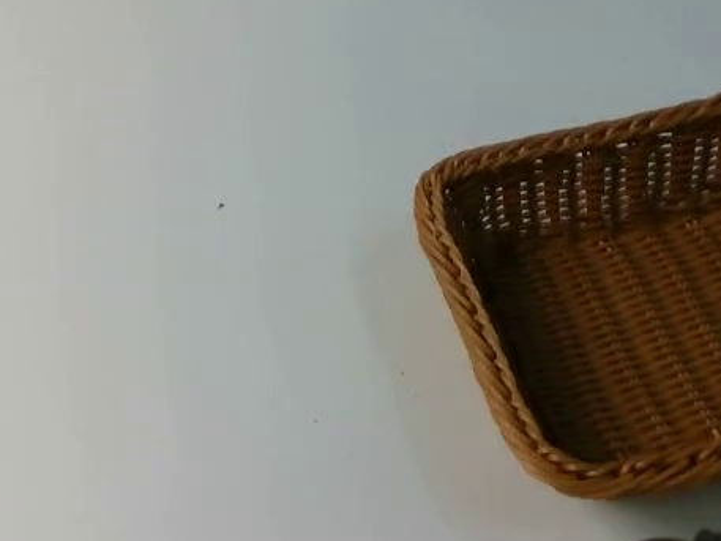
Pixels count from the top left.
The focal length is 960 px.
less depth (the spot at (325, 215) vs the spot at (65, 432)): spot at (65, 432)
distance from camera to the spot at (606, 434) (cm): 46.5
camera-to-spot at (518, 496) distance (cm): 45.7
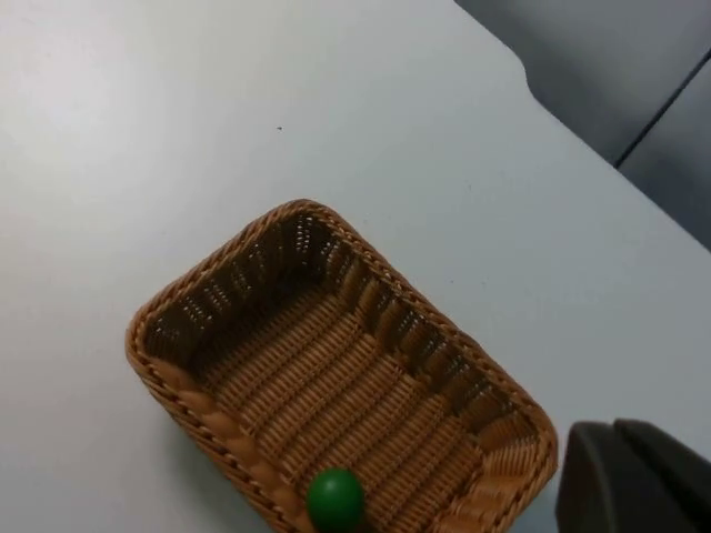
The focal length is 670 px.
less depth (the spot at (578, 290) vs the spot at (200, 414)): spot at (200, 414)
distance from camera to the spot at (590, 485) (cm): 10.5
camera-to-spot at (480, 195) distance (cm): 66.2
